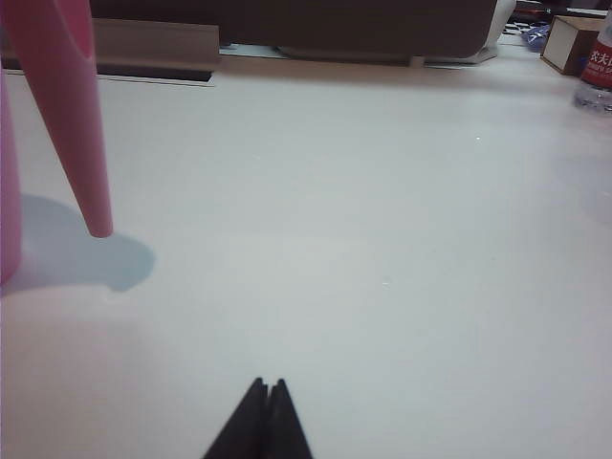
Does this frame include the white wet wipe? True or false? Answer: False.
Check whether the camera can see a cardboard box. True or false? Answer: True.
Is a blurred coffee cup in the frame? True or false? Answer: False.
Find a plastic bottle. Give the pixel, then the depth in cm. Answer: (597, 73), 58.8 cm
